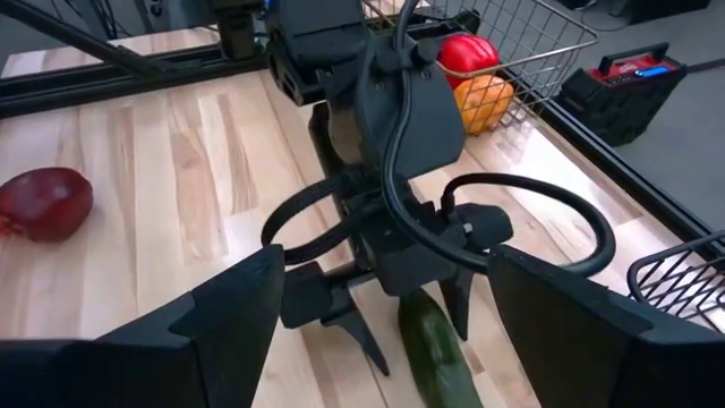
Along the viewing direction, how far away is pixel (x=253, y=79)?
[a] 192.7 centimeters [b] 31.5 centimeters [c] 57.6 centimeters [d] 105.4 centimeters
-> [c] 57.6 centimeters
Would you say pixel (x=195, y=175) lies more than 20 centimeters from where the camera is?
[a] Yes [b] No
-> [a] Yes
From the camera, how far is pixel (x=117, y=70)?
[a] 54.6 centimeters [b] 117.5 centimeters
-> [a] 54.6 centimeters
Of pixel (x=131, y=281) and pixel (x=613, y=144), which has the smaller depth?
[a] pixel (x=131, y=281) [b] pixel (x=613, y=144)
-> [a] pixel (x=131, y=281)
Is pixel (x=377, y=137) farther from the camera than pixel (x=616, y=326)?
[a] Yes [b] No
-> [a] Yes
what is distance between pixel (x=117, y=70) and pixel (x=613, y=144)
[a] 377.3 centimeters [b] 194.0 centimeters
-> [b] 194.0 centimeters
